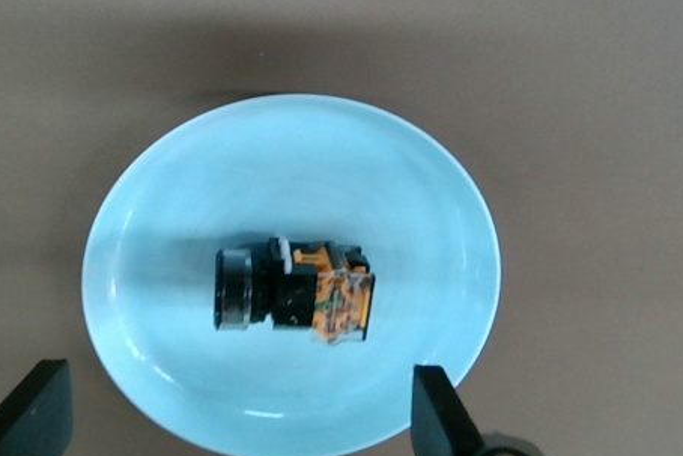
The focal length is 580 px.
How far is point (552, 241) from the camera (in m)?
0.275
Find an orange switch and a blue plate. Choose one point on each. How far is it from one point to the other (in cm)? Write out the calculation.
Orange switch: at (292, 292), depth ≈ 23.9 cm
Blue plate: at (176, 208), depth ≈ 25.6 cm
Difference in the image plane ≈ 6.1 cm
Depth difference = 25.6 − 23.9 = 1.7 cm
Straight-line distance = √(difference in the image plane² + depth difference²) = √(6.1² + 1.7²) = 6.3 cm
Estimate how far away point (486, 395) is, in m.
0.300
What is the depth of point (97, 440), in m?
0.297
